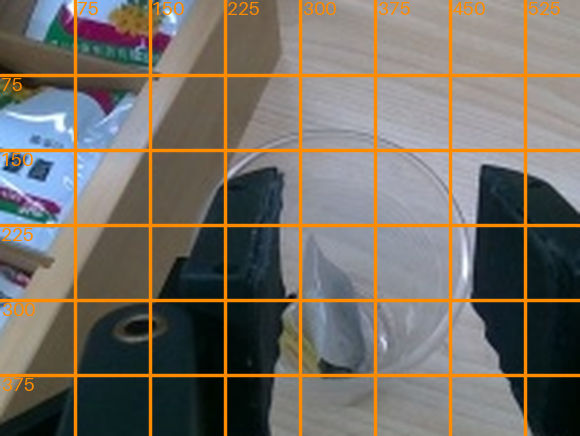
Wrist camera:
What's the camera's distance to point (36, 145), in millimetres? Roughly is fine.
~205 millimeters
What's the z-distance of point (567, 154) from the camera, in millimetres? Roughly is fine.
~272 millimeters
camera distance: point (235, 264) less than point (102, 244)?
yes
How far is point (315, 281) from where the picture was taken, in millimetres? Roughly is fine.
~194 millimeters
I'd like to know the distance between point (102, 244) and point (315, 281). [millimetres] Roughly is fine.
~64 millimeters
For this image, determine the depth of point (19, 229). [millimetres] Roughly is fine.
~198 millimeters
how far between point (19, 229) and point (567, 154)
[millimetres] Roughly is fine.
~222 millimeters
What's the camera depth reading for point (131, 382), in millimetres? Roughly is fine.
~63 millimeters
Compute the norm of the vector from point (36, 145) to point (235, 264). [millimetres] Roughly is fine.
~152 millimeters
